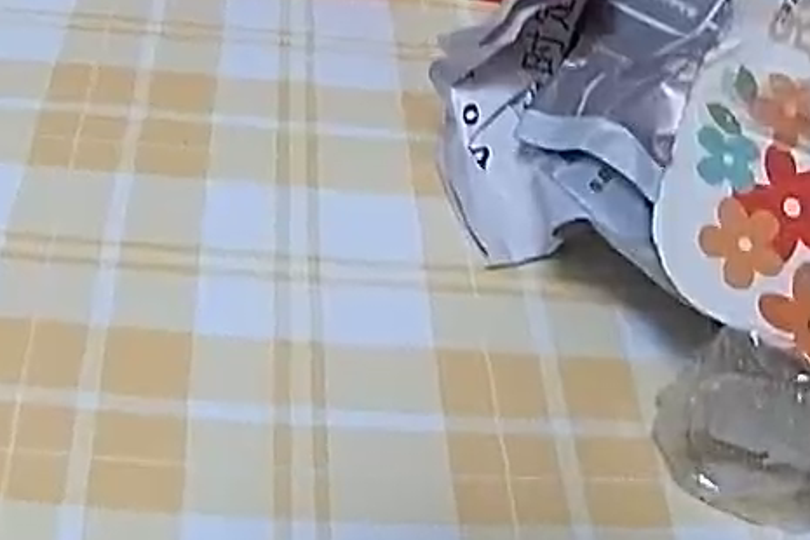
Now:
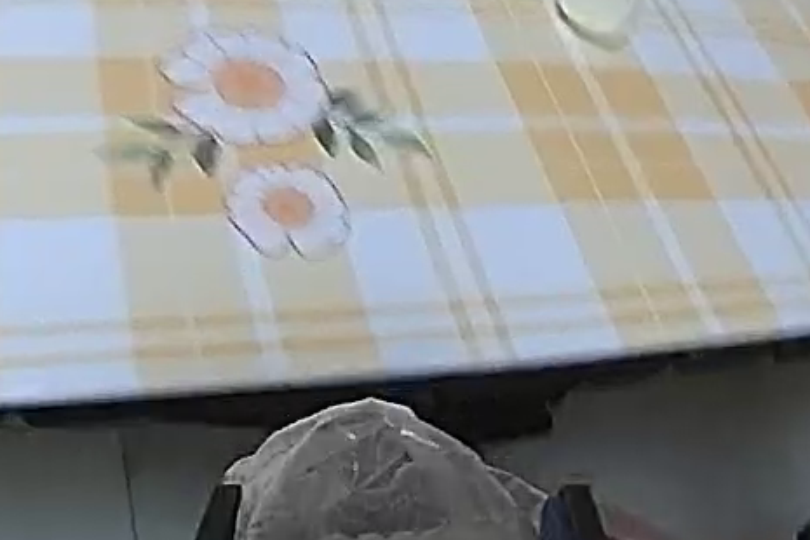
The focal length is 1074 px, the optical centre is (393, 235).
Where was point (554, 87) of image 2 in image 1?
out of view
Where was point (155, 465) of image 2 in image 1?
out of view
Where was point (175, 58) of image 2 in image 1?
out of view
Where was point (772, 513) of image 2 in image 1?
out of view
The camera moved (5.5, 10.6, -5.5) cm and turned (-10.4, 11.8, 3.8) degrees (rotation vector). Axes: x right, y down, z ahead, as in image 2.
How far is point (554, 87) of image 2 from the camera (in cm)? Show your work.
In image 1: out of view, so can't triangulate
Depth by eye ≈ 28.4 cm
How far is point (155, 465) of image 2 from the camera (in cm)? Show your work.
In image 1: out of view, so can't triangulate
Depth by eye ≈ 71.4 cm
